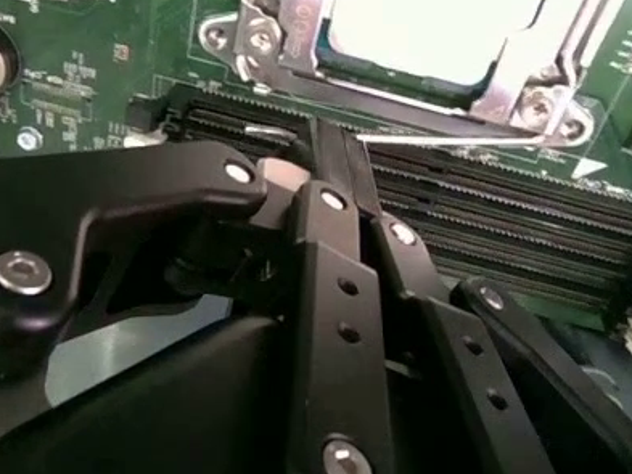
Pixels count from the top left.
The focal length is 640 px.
[request] Of the two, point 307,400 and point 435,23, which one is farther back?
[reply] I'd go with point 435,23.
[request] Is point 208,442 nearer than 3 centimetres to the camera or not?
[reply] No.
[request] Would you say point 328,114 is behind point 60,200, depth-wise, from the camera's view?
[reply] Yes.
